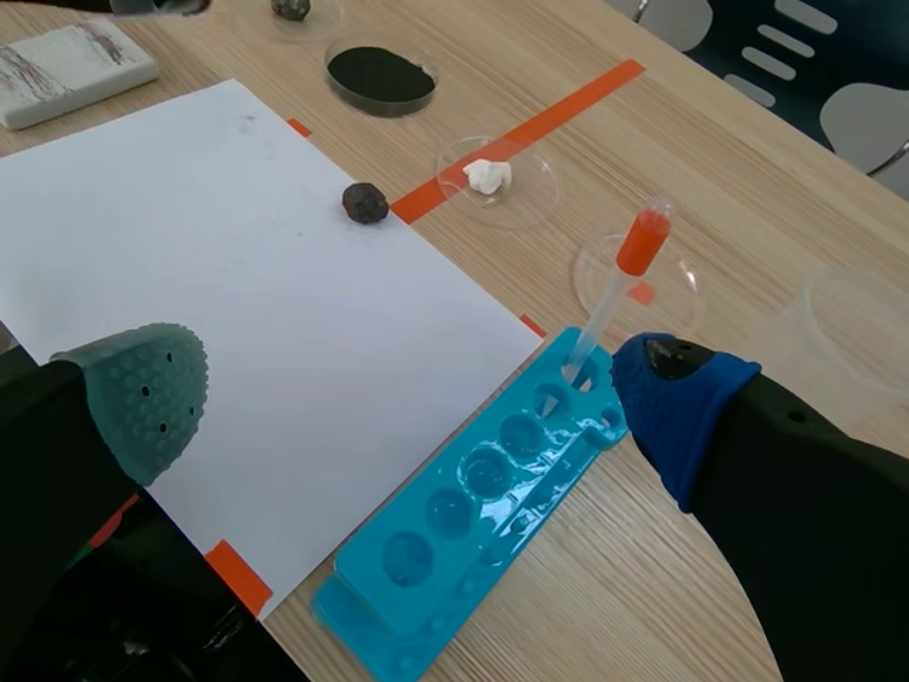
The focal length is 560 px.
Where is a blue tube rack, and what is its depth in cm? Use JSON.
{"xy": [442, 567], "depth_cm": 19.8}
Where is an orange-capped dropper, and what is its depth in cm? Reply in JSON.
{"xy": [612, 290], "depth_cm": 20.7}
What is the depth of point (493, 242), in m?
0.37
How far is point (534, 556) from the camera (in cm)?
27.4
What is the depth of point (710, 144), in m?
0.48
